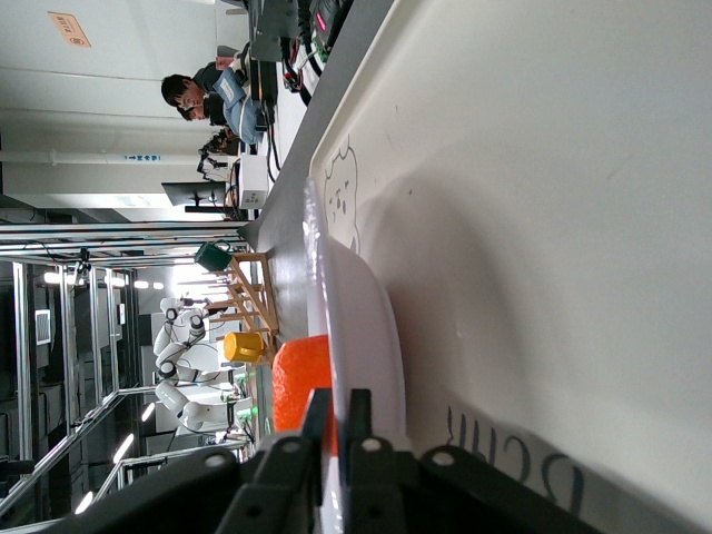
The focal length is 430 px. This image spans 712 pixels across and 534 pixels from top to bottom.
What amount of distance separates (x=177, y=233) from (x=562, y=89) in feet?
4.605

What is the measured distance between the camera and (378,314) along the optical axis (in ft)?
0.607

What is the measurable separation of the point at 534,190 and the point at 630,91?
0.119 feet

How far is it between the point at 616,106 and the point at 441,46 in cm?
9.9

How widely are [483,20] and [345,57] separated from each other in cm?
21.2

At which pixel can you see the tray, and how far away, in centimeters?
[533, 221], 12.7 centimeters

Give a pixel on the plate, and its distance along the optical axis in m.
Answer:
(372, 323), 0.180 m

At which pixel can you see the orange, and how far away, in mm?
[300, 378], 204 mm

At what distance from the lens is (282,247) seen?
2.540 feet

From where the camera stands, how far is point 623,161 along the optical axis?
0.097 m

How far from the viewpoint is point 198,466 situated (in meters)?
0.107

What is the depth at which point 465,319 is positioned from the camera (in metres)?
0.166

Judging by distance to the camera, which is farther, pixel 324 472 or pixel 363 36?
pixel 363 36

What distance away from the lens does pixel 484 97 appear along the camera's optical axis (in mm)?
149

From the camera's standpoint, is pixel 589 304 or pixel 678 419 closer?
pixel 678 419

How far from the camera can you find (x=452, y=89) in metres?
0.170

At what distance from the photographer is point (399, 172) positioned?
0.224m

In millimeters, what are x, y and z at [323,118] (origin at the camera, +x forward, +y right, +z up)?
(430, -36, 150)

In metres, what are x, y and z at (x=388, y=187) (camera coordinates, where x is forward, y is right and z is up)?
(0.241, 0.016, 0.045)
